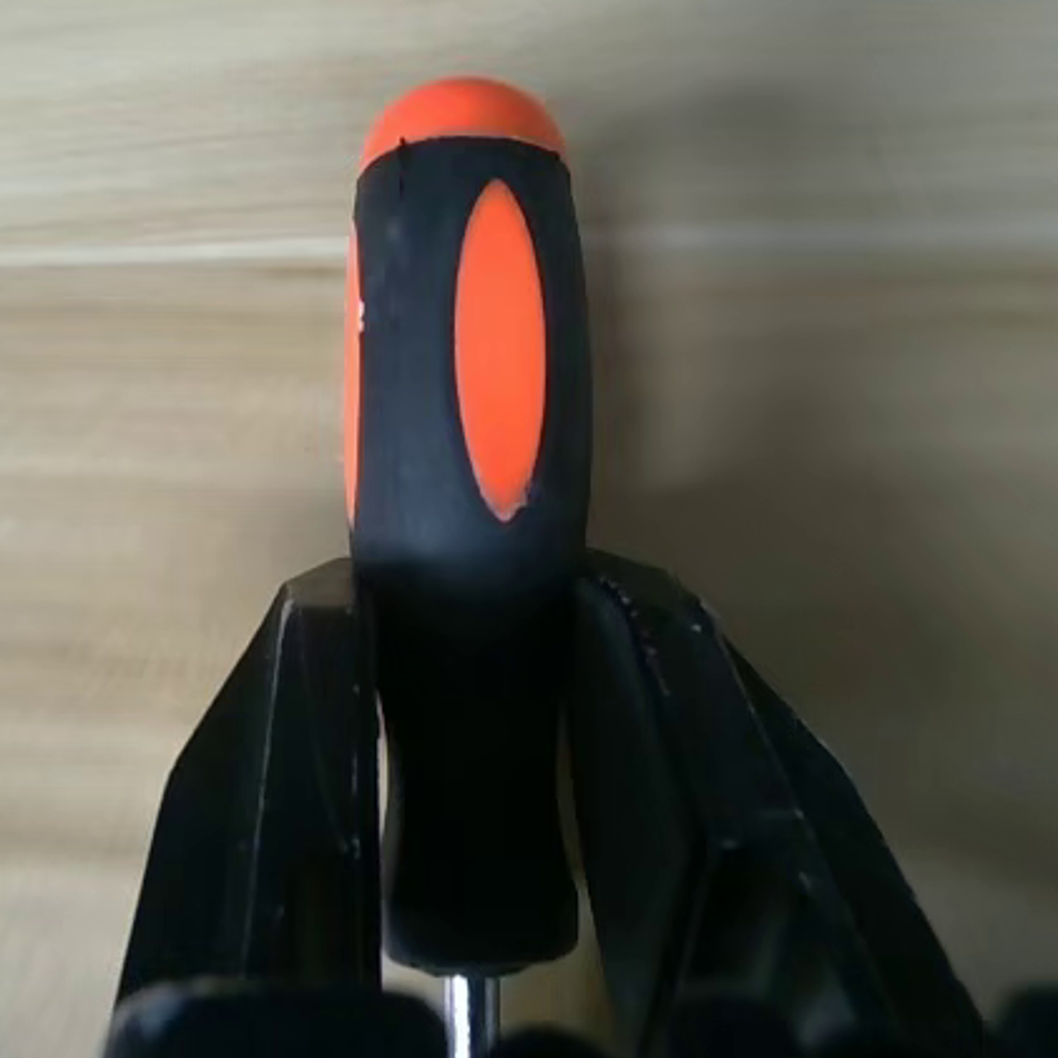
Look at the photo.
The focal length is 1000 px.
What length does the screwdriver @ (458, 526) have in cm?
=> 8.4 cm
The screwdriver @ (458, 526) width in cm?
=> 2.1 cm
Work out how far the screwdriver @ (458, 526) is from the camera's viewpoint. Answer in cm.
=> 8.6 cm
